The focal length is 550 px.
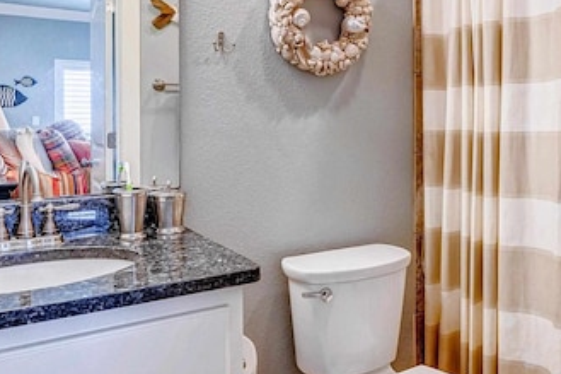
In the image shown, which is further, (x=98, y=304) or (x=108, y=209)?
(x=108, y=209)

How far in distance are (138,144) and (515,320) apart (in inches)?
48.4

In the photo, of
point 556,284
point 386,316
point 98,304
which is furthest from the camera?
point 386,316

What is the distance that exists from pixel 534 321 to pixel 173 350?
102 centimetres

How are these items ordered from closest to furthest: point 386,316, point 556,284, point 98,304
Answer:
point 98,304
point 556,284
point 386,316

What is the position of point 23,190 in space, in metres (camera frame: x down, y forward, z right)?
(0.00, 1.56, -0.66)

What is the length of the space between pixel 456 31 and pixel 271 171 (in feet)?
2.60

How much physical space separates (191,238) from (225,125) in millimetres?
384

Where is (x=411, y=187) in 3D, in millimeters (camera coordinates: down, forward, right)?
(-2, 2125, 518)

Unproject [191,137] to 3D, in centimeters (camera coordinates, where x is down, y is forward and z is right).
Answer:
(-16, 173, -26)

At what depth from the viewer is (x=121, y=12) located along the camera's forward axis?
5.36 ft

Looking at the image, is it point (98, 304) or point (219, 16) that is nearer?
point (98, 304)

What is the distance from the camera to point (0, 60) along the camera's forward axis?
1521 mm

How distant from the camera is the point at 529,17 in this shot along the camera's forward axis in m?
1.49

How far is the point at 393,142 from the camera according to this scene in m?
2.07

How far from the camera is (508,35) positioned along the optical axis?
5.06 ft

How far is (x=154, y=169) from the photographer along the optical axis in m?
1.71

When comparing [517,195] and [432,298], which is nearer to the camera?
[517,195]

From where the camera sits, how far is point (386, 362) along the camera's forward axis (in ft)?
6.06

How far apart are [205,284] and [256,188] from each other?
0.68 m

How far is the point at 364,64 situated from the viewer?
197cm

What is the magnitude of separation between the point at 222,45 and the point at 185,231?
1.89ft

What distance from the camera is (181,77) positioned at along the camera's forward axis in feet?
5.56
